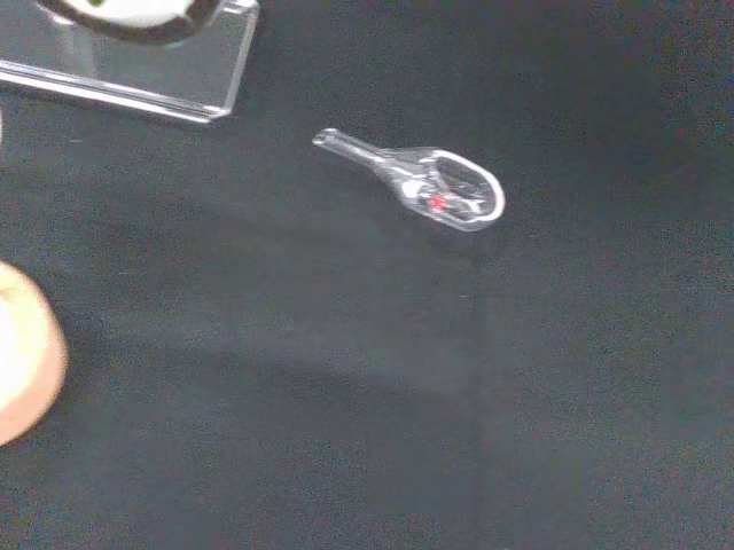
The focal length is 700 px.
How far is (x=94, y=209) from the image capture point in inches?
13.82

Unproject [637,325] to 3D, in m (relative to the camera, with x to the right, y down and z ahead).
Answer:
(0.143, 0.027, 0.379)

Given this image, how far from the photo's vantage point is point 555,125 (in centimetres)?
44.5

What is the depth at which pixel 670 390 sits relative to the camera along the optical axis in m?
0.36

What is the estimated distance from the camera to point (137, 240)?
346mm

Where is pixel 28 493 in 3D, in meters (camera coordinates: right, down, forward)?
(-0.136, 0.087, 0.281)

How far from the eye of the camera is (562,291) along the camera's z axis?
15.01 inches

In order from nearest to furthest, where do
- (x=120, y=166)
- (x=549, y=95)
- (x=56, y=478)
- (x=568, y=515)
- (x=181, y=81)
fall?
(x=56, y=478) < (x=568, y=515) < (x=120, y=166) < (x=181, y=81) < (x=549, y=95)

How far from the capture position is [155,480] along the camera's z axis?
0.961 ft

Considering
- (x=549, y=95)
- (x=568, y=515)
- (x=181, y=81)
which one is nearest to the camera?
(x=568, y=515)

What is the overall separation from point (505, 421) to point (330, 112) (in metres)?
0.20

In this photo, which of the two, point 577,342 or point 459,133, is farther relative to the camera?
point 459,133

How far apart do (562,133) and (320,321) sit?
208mm

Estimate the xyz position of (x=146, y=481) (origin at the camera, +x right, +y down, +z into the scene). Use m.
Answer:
(-0.093, 0.085, 0.292)

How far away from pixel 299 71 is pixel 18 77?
154 millimetres

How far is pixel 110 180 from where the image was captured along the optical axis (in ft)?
1.18

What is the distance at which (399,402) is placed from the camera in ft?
1.08

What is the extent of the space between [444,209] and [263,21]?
171 millimetres

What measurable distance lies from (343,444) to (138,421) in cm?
8.9

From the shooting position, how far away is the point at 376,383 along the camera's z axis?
1.092 ft

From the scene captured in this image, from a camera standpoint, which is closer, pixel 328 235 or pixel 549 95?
pixel 328 235

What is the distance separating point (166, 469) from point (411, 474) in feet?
0.35

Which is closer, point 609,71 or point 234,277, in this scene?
point 234,277
